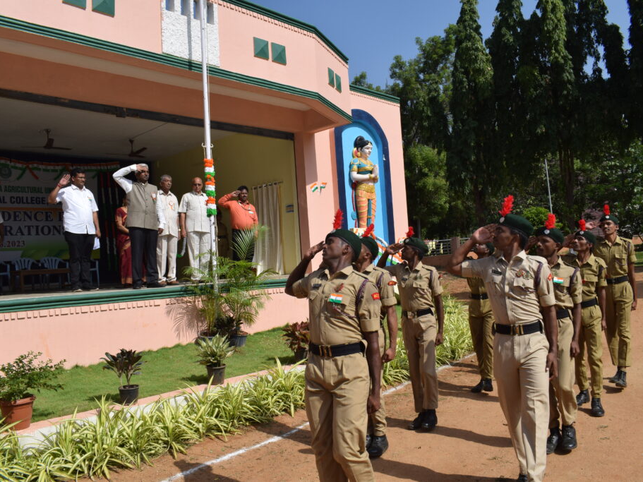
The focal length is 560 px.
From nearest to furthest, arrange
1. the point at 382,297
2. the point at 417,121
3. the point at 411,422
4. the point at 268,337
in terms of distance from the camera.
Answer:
the point at 382,297 < the point at 411,422 < the point at 268,337 < the point at 417,121

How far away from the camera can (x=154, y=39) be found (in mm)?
8095

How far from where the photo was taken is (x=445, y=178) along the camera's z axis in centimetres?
2672

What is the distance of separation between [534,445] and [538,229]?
239 centimetres

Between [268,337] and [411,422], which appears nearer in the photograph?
[411,422]

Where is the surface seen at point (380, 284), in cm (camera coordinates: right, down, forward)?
(49, 35, 457)

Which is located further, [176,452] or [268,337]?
[268,337]

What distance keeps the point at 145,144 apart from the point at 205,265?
5.40 meters

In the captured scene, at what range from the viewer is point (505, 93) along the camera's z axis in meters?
19.6

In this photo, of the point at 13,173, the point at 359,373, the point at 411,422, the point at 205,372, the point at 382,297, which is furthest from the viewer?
the point at 13,173

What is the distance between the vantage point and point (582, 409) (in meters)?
5.78

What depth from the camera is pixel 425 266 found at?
237 inches

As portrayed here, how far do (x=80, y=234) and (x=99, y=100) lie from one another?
225cm

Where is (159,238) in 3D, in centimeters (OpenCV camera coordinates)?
(-275, -5, 949)

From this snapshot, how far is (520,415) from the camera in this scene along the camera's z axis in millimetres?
3951

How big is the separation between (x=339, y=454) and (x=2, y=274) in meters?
11.0

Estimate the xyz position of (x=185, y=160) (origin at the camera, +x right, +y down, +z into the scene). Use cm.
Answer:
(-343, -204, 1415)

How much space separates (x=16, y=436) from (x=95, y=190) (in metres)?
10.0

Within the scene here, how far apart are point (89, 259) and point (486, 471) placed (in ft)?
21.3

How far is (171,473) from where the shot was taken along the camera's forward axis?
14.7 feet

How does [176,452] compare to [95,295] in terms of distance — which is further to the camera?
[95,295]

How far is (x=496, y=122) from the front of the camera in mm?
20284

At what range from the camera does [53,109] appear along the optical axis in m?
9.62
